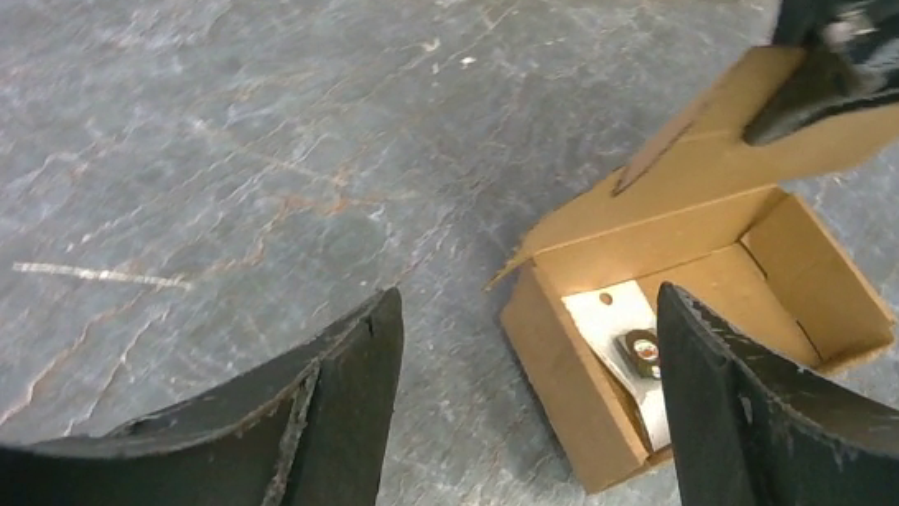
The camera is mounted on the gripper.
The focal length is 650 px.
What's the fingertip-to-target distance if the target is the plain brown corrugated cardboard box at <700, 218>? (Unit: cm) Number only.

19.9

